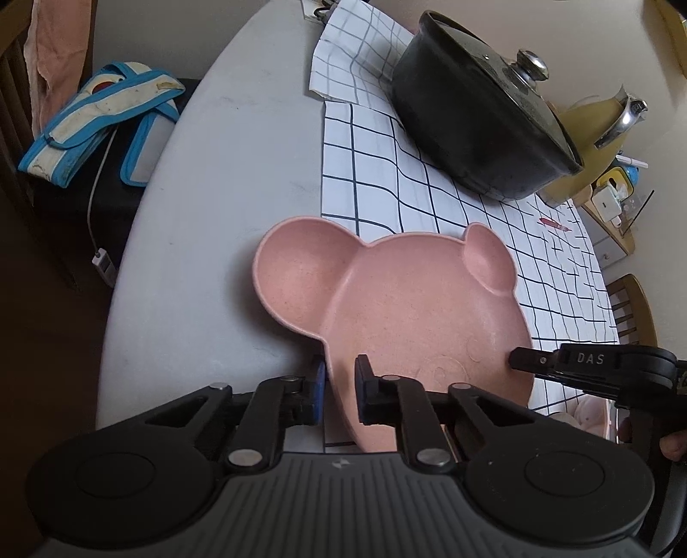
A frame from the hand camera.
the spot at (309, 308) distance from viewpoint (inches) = 6.9
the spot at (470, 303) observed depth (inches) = 9.0
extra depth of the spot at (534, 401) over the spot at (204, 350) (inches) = 4.3
